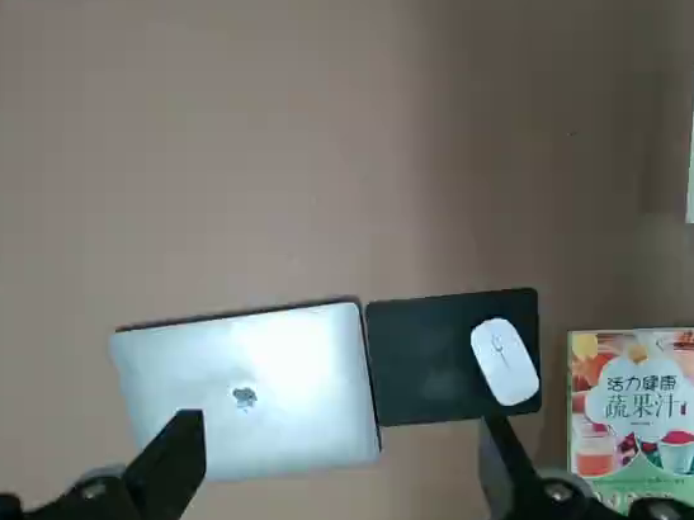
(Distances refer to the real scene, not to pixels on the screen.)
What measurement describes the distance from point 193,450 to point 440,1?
53.7cm

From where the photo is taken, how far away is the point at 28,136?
577 mm

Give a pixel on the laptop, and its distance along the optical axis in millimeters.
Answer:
[249, 386], 606 millimeters

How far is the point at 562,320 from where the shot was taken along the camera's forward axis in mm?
587

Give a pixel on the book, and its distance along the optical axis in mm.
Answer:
(642,412), 584 mm

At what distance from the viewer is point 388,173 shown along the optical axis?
565 mm

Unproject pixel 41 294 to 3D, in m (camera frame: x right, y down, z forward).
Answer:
(-0.369, 0.042, 0.609)

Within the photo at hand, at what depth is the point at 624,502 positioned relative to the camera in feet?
1.952

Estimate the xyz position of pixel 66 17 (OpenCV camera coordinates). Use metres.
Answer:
(-0.308, -0.267, 0.553)

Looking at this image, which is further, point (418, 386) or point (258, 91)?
point (418, 386)

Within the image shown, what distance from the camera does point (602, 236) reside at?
566 millimetres

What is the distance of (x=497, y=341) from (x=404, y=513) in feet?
0.870

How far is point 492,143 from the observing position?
0.554 metres

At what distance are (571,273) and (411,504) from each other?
1.181 ft

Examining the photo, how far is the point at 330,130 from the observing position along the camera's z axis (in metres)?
0.560

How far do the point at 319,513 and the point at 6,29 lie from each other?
2.236ft

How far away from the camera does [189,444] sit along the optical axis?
0.438ft

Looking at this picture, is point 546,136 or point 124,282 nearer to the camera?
point 546,136
